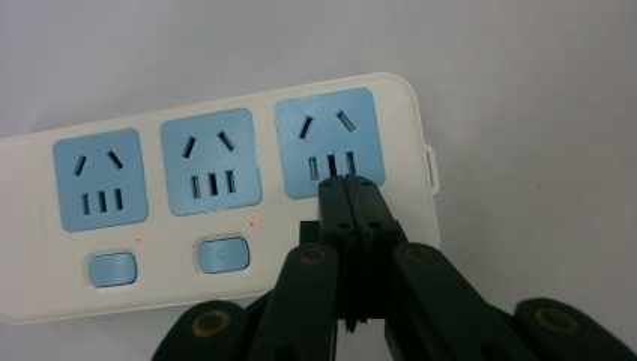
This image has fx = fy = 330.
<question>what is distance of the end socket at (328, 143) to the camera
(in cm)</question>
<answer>11 cm</answer>
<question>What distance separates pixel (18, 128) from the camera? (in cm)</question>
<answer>16 cm</answer>
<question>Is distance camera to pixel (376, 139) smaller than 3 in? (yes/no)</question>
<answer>no</answer>
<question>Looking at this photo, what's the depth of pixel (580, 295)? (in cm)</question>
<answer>13 cm</answer>
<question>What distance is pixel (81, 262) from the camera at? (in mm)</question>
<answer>118 mm</answer>
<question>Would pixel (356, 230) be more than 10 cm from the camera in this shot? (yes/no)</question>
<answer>no</answer>
